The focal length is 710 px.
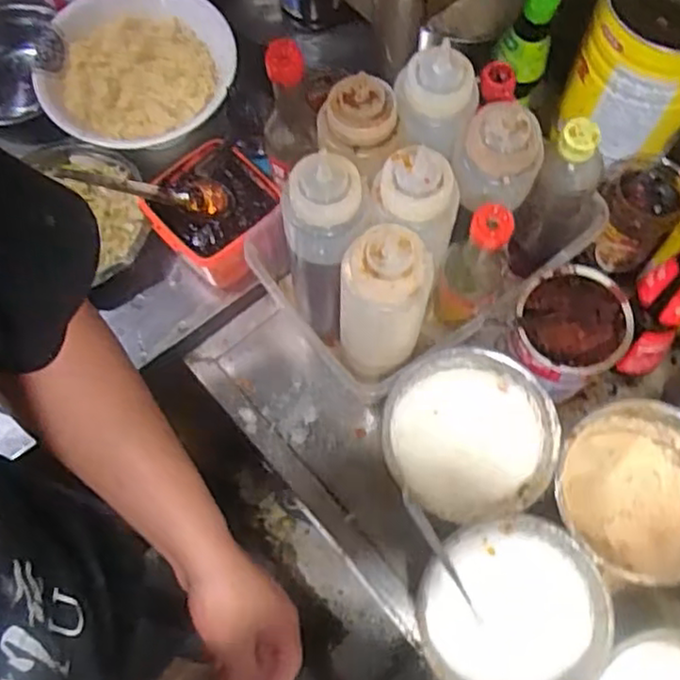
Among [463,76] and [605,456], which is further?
[605,456]

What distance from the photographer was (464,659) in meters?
0.603

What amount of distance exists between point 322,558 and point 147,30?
3.334 feet

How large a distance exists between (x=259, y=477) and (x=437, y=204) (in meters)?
1.057

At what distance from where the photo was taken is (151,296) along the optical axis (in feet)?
2.559

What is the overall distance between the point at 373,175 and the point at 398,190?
0.049m

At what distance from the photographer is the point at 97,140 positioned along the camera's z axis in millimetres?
747

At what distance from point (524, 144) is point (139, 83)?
481 millimetres

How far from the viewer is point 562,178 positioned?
0.617m

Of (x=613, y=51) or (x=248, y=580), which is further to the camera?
(x=613, y=51)

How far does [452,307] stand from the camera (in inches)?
26.38

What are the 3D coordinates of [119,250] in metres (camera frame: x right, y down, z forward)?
(-0.237, -0.095, 0.767)

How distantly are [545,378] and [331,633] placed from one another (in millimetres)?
927

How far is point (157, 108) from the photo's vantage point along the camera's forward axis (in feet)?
2.593

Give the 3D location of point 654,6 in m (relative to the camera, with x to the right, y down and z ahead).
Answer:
(0.300, -0.318, 0.682)

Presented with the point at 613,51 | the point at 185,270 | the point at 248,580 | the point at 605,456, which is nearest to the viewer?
the point at 248,580

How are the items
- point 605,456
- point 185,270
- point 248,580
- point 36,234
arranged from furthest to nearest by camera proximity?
point 185,270 > point 605,456 > point 248,580 > point 36,234

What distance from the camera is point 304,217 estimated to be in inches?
21.70

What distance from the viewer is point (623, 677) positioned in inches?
23.04

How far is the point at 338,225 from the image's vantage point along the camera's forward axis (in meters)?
0.557

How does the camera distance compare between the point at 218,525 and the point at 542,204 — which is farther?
the point at 542,204

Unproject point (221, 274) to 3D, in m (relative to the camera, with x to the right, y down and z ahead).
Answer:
(-0.127, -0.070, 0.766)

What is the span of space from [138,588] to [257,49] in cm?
66.2
